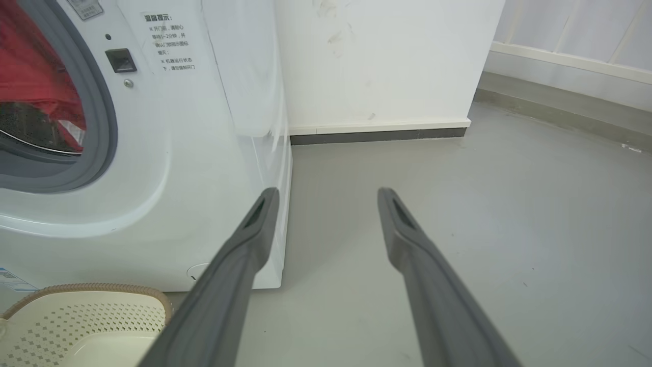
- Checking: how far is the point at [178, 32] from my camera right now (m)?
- It's roughly 0.218 m from the lens.
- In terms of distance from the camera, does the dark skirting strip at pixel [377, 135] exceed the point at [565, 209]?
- yes
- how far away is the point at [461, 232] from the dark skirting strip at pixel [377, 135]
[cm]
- Around 47.1 cm.
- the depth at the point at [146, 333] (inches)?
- It's roughly 18.7 in from the lens.
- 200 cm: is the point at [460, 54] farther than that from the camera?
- no
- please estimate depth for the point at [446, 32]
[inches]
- Estimated at 29.5 in.
